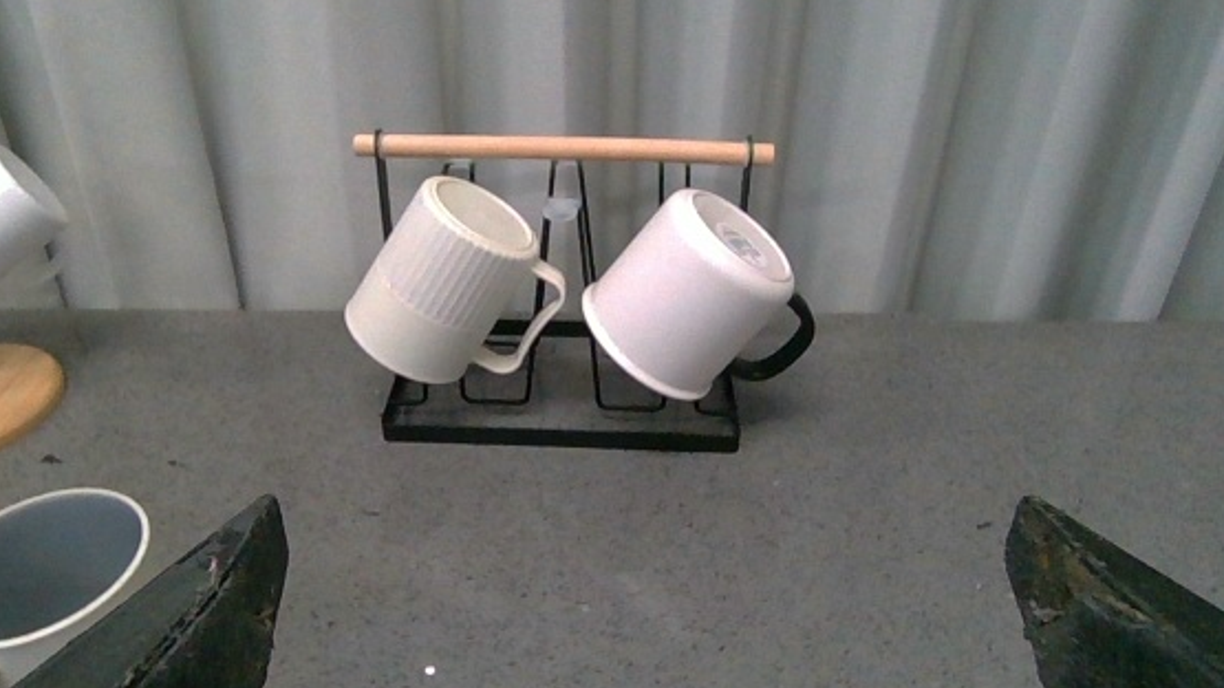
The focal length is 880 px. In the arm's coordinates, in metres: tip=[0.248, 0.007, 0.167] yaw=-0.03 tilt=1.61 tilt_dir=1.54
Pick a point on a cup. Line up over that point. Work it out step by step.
Cup: pixel (459, 254)
Spot straight below the gripper: below the picture
Offset right in the picture ≈ -0.065 m
Offset up in the picture ≈ 0.355 m
Picture right, in the arm's axes = (cos(yaw), sin(yaw)) = (cos(-0.03), sin(-0.03)) = (1.000, -0.030)
Picture up, in the arm's axes = (-sin(yaw), cos(yaw)) = (0.030, 1.000)
Move = offset right * picture right + offset up * picture up = -0.065 * (1.000, -0.030) + 0.355 * (0.030, 1.000) = (-0.054, 0.357) m
New position = tip + move = (0.248, 0.007) + (-0.054, 0.357) = (0.194, 0.364) m
Length of the move = sqrt((-0.054)^2 + 0.357^2) = 0.361 m
Lined up before moving (within 0.02 m)? 0.361 >= 0.02, so no
